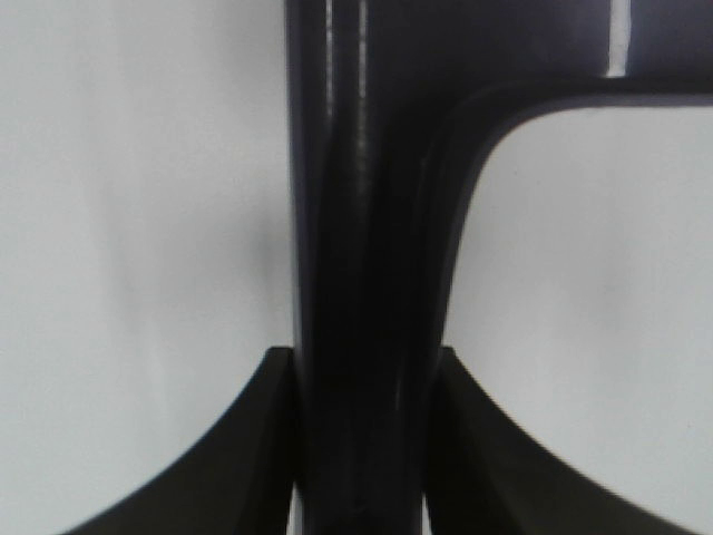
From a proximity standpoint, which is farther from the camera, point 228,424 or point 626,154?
point 626,154

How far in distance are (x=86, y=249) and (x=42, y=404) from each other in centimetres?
6.3

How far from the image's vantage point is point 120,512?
0.064m

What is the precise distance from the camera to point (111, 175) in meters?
0.188

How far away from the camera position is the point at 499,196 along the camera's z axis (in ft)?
0.654

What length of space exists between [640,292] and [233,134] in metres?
0.163

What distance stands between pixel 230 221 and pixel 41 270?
6.8 centimetres

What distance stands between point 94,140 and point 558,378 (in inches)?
7.58

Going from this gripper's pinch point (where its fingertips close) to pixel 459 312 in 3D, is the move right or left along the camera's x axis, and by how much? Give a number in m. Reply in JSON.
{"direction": "right", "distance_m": 0.040}

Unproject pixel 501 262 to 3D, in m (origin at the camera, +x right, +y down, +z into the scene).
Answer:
(0.055, 0.007, 0.206)

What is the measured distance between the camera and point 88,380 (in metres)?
0.205

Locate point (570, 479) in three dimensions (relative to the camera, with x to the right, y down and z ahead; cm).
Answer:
(2.8, 3.0, 7.1)

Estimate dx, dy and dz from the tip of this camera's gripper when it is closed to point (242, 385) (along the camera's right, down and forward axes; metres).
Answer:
(-0.043, 0.022, 0.089)

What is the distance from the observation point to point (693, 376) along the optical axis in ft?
0.738

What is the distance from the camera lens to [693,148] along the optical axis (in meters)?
0.201

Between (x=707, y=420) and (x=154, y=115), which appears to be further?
(x=707, y=420)

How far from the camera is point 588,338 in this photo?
0.711 feet

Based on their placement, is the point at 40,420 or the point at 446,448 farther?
the point at 40,420

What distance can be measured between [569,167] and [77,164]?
0.561 ft

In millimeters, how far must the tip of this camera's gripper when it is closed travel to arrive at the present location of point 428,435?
23

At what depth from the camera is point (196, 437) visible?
21.4 centimetres

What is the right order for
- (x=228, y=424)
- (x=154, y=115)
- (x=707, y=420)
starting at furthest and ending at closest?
1. (x=707, y=420)
2. (x=154, y=115)
3. (x=228, y=424)

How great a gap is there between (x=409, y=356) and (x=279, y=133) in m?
0.094

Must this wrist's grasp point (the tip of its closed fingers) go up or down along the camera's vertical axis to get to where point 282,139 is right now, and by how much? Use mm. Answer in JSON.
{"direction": "up", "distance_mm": 67}

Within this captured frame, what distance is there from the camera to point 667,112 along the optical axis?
7.73 inches

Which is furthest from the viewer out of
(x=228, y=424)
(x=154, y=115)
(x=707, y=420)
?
(x=707, y=420)

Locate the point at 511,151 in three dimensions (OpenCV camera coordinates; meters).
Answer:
(0.056, -0.033, 0.196)
